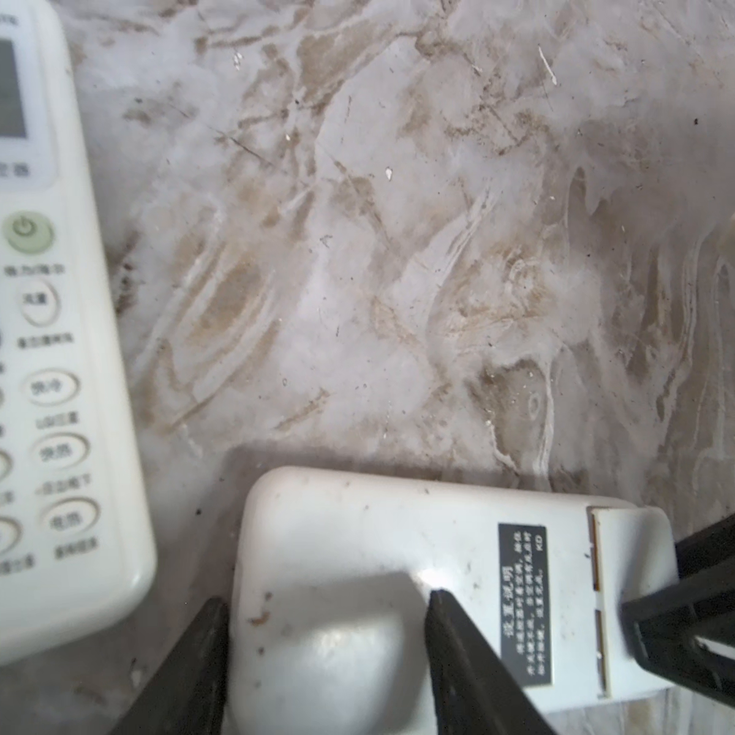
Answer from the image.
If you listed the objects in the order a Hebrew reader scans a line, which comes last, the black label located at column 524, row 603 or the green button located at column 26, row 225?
the green button
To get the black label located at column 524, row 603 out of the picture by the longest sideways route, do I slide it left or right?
left
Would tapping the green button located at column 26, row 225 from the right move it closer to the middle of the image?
no
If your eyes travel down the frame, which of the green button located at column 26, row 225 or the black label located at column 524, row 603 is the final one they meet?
the black label
